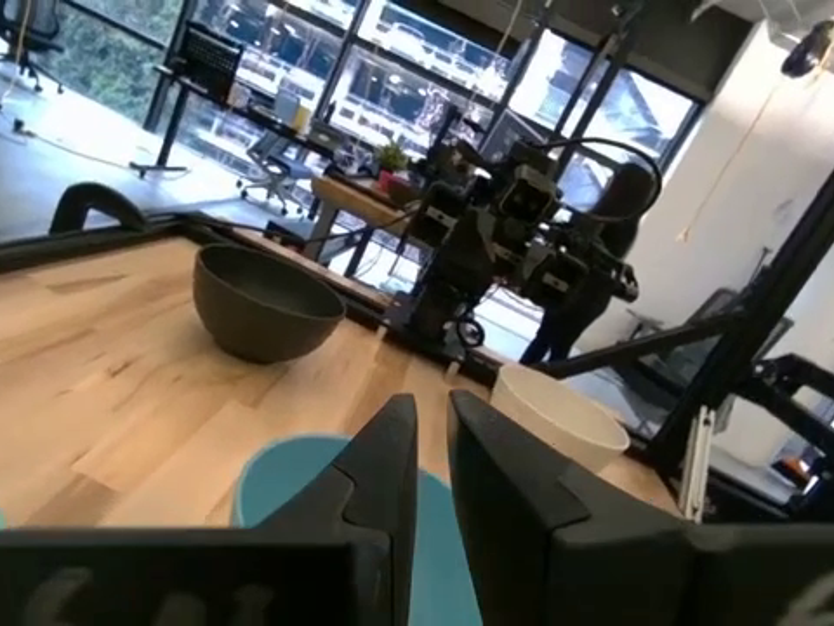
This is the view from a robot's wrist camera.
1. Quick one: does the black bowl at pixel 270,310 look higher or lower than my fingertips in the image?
Higher
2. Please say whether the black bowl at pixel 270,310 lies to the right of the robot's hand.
Nope
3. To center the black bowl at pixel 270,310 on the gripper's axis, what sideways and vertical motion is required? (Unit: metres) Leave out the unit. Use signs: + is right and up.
-0.102, -0.101
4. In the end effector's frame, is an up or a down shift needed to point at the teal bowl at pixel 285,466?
down
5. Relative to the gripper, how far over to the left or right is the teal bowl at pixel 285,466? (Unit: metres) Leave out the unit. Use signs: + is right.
-0.058
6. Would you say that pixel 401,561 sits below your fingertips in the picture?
Yep
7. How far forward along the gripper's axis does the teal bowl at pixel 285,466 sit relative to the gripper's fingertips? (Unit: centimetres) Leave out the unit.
15.1
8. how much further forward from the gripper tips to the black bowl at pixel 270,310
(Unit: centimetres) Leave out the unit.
35.4
